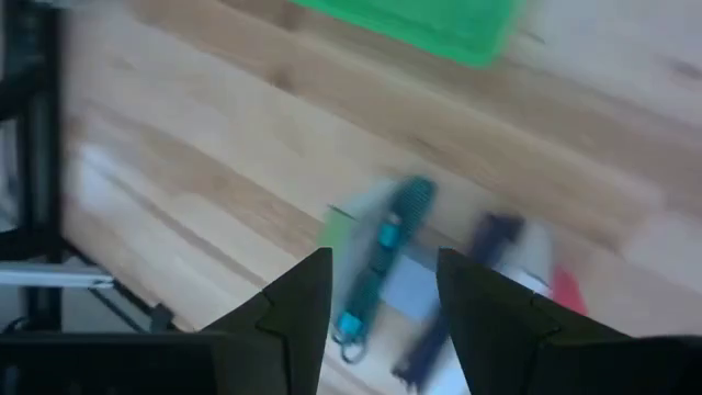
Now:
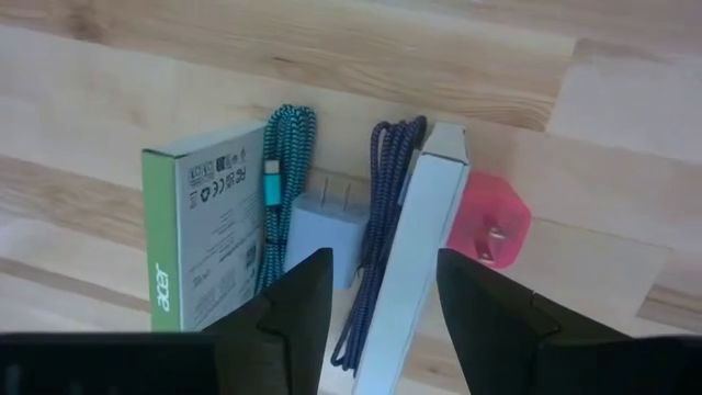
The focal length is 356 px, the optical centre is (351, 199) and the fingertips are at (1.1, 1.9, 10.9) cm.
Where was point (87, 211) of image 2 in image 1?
[237, 201]
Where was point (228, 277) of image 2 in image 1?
[341, 289]
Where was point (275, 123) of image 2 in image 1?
[405, 187]
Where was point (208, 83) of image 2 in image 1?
[361, 143]
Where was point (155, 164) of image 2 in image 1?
[336, 217]
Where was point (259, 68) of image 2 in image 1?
[402, 143]
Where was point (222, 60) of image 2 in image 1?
[376, 130]
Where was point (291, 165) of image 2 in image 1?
[409, 222]
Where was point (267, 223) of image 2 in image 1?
[377, 257]
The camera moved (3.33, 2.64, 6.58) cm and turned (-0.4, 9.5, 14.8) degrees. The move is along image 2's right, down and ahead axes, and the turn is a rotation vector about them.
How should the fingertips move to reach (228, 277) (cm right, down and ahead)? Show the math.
In image 1: (341, 289)
Lens distortion: small
Without the rotation = (341, 289) rotated by (0.4, -9.5, -14.8) degrees = (305, 295)
Parallax in x = 305 − 228 = 77 px
Pixels from centre = 305 − 351 = -46 px
Depth = (focal length × move right − pixels from centre × move ahead) ÷ parallax = (356 × 3.33 − (-46) × 6.58) ÷ 77 = (1185.48 − (-302.68)) ÷ 77 = 1488.16 ÷ 77 = 19.3 cm
Right of the camera = (x − centre x) × depth ÷ focal length = (228 − 351) × 19.3 ÷ 356 = -6.7 cm
Down from the camera = (y − centre y) × depth ÷ focal length = (277 − 199) × 19.3 ÷ 356 = 4.2 cm
Offset = (right, down, depth) − fingertips = (-6.7, 4.2, 19.3) − (1.1, 1.9, 10.9) = (-7.8, 2.3, 8.4) cm
Between the fingers? no
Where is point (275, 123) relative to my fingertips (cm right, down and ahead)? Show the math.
In image 1: (405, 187)
Lens distortion: small
Without the rotation = (405, 187) rotated by (0.4, -9.5, -14.8) degrees = (341, 179)
Parallax in x = 341 − 275 = 66 px
Pixels from centre = 341 − 351 = -10 px
Depth = (focal length × move right − pixels from centre × move ahead) ÷ parallax = (356 × 3.33 − (-10) × 6.58) ÷ 66 = (1185.48 − (-65.8)) ÷ 66 = 1251.28 ÷ 66 = 19.0 cm
Right of the camera = (x − centre x) × depth ÷ focal length = (275 − 351) × 19.0 ÷ 356 = -4.1 cm
Down from the camera = (y − centre y) × depth ÷ focal length = (123 − 199) × 19.0 ÷ 356 = -4.1 cm
Offset = (right, down, depth) − fingertips = (-4.1, -4.1, 19.0) − (1.1, 1.9, 10.9) = (-5.2, -6.0, 8.1) cm
Between the fingers? no
